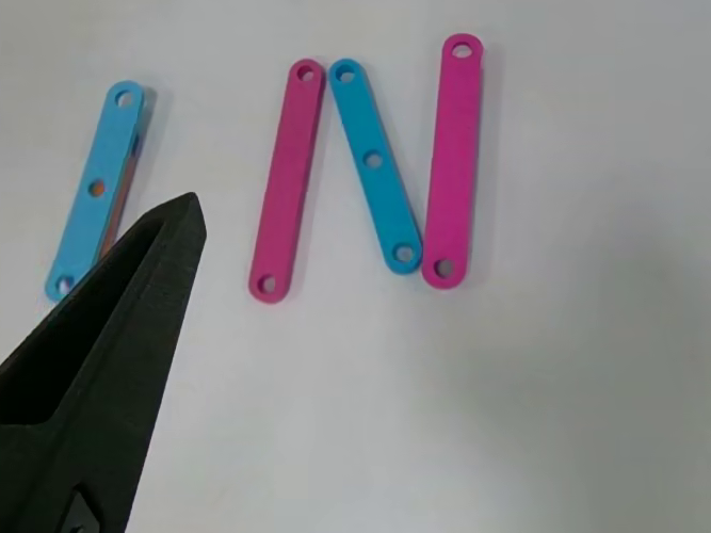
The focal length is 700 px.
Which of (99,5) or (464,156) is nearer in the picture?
(464,156)

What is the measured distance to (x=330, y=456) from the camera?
0.300 meters

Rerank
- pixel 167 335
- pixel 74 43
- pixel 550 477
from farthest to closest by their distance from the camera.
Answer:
1. pixel 74 43
2. pixel 550 477
3. pixel 167 335

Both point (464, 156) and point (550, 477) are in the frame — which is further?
point (464, 156)

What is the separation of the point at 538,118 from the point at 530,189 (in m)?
0.038

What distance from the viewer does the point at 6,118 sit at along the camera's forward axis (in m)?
0.389

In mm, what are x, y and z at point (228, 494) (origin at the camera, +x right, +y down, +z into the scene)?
(-53, 97, 304)

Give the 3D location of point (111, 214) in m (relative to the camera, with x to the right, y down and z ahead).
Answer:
(-0.119, -0.026, 0.350)

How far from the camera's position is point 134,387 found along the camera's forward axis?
9.9 centimetres

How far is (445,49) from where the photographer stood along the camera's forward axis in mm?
337

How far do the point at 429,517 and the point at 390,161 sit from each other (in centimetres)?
16.0

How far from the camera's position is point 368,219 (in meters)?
0.331

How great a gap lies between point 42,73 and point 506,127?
257mm

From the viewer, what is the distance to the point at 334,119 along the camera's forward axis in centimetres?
35.2

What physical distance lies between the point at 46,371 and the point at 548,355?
0.780 ft

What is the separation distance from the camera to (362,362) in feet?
1.018

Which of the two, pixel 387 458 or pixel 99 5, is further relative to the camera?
pixel 99 5

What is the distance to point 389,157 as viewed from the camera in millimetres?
332

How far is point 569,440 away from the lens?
0.925ft

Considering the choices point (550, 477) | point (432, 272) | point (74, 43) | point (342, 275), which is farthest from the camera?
point (74, 43)

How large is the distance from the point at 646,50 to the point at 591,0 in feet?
0.132

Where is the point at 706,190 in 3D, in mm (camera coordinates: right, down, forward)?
(160, -35, 302)

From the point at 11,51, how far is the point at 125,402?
37.4 centimetres
